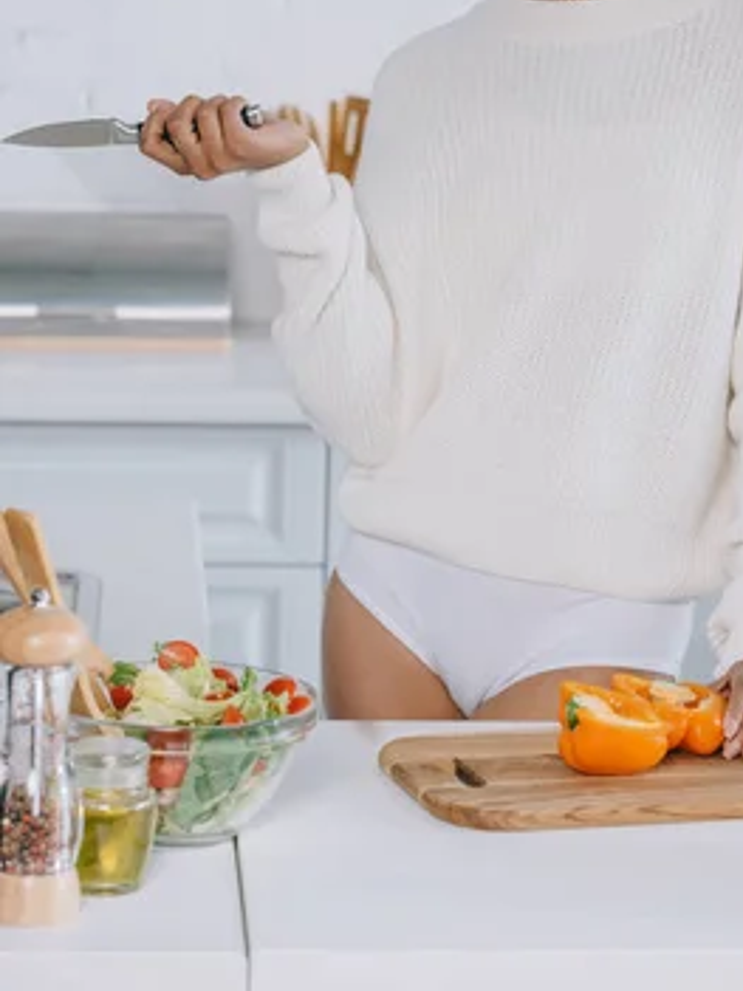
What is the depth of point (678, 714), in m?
2.763
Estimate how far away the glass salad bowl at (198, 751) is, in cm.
253.8
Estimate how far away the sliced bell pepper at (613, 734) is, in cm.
268.9
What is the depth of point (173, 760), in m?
2.528
